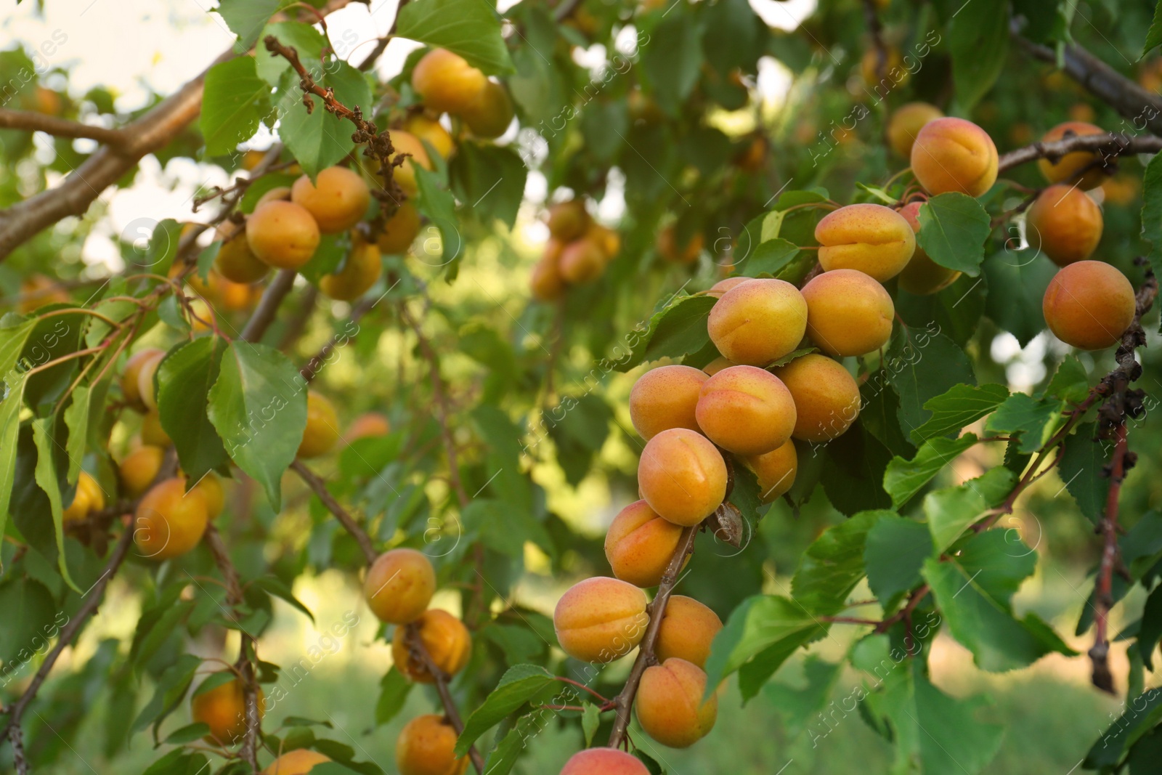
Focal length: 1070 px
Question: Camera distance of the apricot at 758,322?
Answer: 49.3cm

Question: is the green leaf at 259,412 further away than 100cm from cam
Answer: No

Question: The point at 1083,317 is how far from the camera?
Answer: 53.8cm

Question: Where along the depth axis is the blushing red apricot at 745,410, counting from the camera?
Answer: 47.1cm

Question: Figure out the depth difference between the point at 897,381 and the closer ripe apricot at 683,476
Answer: 9.0cm

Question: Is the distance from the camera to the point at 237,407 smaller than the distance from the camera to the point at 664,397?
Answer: No

